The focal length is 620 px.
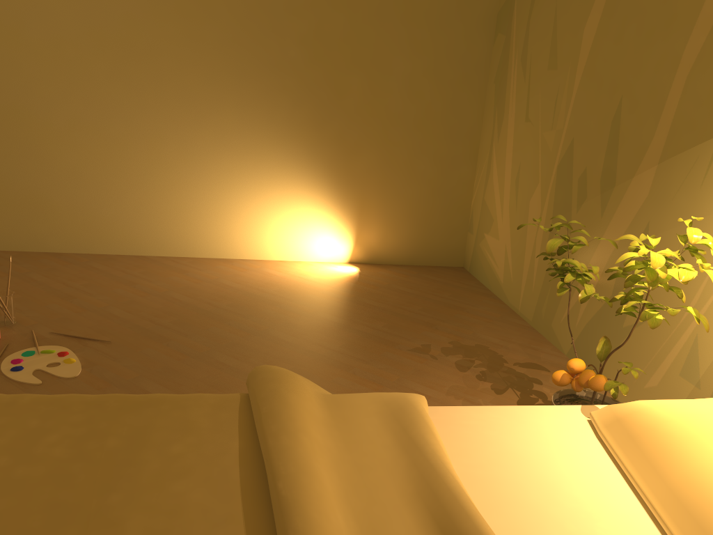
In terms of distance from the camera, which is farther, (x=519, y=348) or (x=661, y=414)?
(x=519, y=348)

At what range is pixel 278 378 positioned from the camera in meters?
1.59

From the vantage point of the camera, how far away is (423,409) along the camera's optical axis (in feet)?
5.10

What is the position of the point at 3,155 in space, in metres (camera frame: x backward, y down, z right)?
(-3.95, -0.71, -2.26)

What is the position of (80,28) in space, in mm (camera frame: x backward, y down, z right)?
(-3816, -1478, -1706)

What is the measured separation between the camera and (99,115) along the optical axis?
156 inches

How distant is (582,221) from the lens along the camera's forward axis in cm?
306

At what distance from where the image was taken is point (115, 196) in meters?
4.13

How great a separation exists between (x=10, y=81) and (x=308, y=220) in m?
2.06

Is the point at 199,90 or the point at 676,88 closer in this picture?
the point at 676,88

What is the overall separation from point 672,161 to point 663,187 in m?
0.11

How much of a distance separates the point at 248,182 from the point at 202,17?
3.56ft

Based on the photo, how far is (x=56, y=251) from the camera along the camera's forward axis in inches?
164

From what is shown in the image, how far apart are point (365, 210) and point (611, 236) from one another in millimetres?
1984

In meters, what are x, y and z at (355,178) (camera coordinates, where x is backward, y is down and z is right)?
(-4.37, -0.63, -0.01)

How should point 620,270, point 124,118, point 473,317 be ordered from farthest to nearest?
point 124,118 > point 473,317 > point 620,270

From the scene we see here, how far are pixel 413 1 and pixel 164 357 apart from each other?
2827 millimetres

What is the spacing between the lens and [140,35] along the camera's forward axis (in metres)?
3.88

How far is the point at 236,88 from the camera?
4.07m

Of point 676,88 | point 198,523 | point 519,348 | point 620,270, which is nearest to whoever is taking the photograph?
point 198,523

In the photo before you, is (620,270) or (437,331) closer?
(620,270)

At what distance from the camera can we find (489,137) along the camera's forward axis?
428cm

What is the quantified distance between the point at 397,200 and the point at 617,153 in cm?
190
